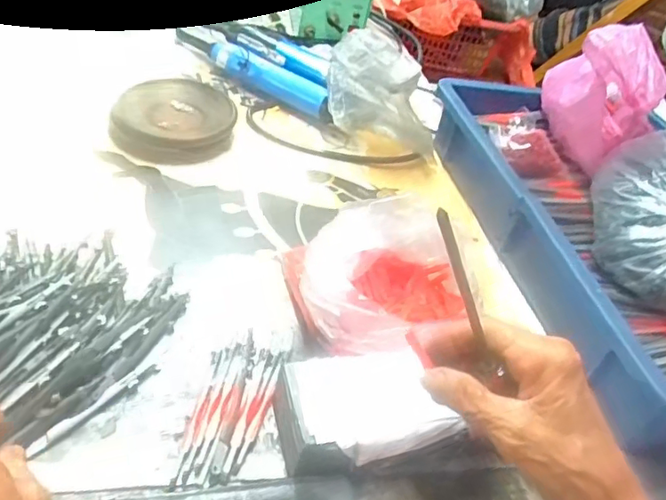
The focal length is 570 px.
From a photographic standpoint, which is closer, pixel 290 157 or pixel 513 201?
pixel 513 201

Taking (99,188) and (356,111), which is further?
(356,111)

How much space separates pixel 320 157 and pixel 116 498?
39.2 centimetres

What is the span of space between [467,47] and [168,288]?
0.841 meters

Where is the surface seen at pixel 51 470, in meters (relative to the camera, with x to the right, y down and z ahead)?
(-0.157, 0.122, 0.317)

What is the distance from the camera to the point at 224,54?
0.664 m

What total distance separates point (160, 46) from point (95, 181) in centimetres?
27.3

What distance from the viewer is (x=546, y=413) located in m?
0.267

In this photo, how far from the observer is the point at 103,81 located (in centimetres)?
63.1

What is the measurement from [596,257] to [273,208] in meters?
0.283

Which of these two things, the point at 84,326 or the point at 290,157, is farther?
the point at 290,157

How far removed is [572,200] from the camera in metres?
0.549

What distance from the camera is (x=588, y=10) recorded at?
1214 millimetres

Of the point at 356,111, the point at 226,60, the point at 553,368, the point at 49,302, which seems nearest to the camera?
the point at 553,368

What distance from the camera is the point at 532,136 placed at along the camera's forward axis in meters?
0.555

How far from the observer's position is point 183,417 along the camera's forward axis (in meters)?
0.359

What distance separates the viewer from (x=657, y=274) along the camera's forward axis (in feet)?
1.392

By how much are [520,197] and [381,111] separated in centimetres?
16.7

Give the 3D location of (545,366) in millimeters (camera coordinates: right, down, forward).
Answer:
(102, 56, 275)

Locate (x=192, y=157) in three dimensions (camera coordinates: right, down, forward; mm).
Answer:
(-137, -90, 559)

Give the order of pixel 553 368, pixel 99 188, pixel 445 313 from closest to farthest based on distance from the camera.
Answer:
1. pixel 553 368
2. pixel 445 313
3. pixel 99 188

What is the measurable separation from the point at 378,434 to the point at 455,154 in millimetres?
367

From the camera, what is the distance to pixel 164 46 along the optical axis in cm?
69.7
